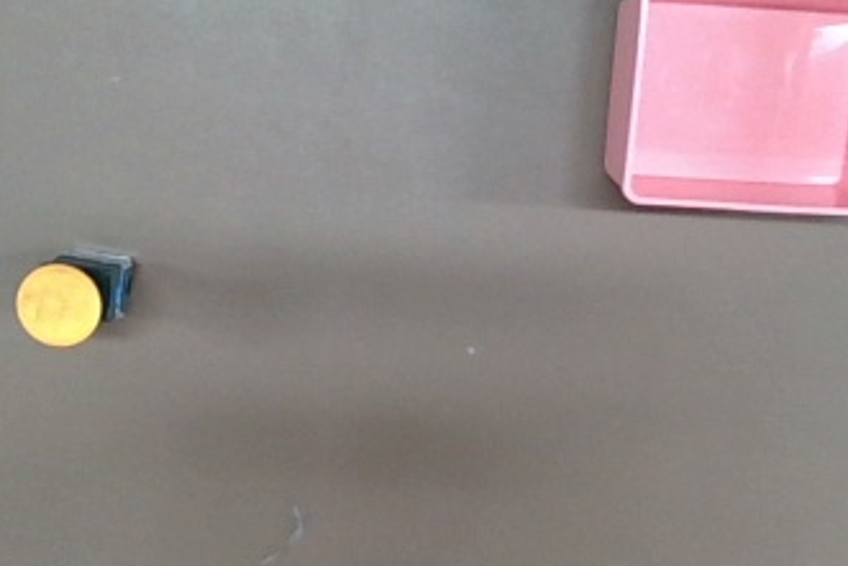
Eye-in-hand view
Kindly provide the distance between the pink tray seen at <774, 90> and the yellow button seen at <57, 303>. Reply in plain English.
It comes to 0.378 metres.

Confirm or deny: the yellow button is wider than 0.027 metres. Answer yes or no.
yes

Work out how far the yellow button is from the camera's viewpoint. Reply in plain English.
It's roughly 0.456 metres from the lens.

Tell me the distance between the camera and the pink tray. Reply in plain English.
It's 0.518 metres away.

